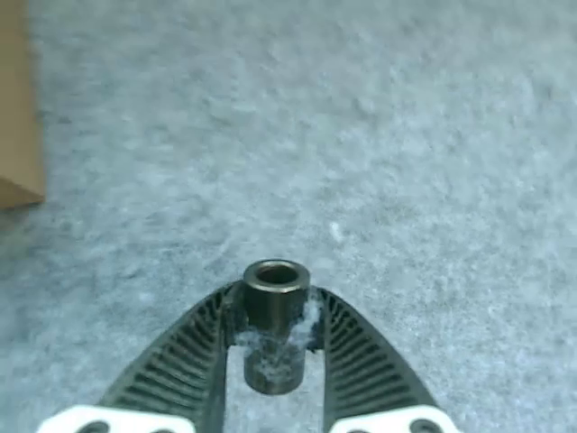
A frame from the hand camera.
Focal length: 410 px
Operator: Taking the dark sleeve near [275, 311] as the reference, how far behind it is the spot at pixel [544, 55] in depth? I need it in m. Number only.
Robot: 0.10
Operator: Taking the spot at pixel [267, 336] as the reference, how far behind it is the spot at pixel [496, 27] in depth? I need it in m. Number only.
Robot: 0.10
Operator: Taking the spot at pixel [263, 309] as the reference, how far behind it is the spot at pixel [561, 282] in depth? I need it in m. Number only.
Robot: 0.08
Operator: What is the true 3D distance from the dark sleeve near [275, 311] to the spot at pixel [544, 55]? I need it in m. Number only.
Robot: 0.20
